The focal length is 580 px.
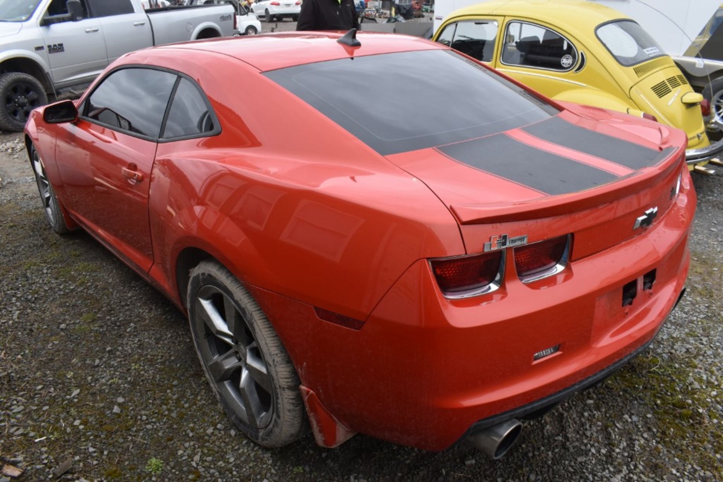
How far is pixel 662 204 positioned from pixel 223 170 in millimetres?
1613

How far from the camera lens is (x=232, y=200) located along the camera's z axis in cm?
209

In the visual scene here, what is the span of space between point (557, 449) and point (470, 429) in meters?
0.82

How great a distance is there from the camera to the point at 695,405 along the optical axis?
8.39 feet

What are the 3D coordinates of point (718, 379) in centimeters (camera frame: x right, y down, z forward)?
(169, 66, 272)

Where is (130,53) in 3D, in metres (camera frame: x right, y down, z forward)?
(-1.31, -1.07, 3.27)

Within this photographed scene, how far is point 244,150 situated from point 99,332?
1583 millimetres

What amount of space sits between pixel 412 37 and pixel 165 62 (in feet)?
4.36

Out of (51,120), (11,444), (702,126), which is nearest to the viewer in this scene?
(11,444)

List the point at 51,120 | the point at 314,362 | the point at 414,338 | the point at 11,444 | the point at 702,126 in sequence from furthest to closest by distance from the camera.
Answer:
the point at 702,126 > the point at 51,120 > the point at 11,444 > the point at 314,362 > the point at 414,338

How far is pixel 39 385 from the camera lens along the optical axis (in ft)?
8.90

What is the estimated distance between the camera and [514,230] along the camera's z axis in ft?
5.32

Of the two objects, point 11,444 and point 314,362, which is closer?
point 314,362

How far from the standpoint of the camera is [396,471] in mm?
2215

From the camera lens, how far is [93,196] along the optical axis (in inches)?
129

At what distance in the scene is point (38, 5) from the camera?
801 centimetres

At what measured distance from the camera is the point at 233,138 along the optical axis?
2281 mm

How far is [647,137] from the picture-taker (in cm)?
236

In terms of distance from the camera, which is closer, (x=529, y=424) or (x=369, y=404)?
(x=369, y=404)

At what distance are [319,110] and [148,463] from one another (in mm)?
1535

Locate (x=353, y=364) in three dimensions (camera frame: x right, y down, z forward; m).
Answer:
(-0.02, 0.38, 1.76)

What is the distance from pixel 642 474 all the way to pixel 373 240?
4.81ft

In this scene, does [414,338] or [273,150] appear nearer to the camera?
[414,338]
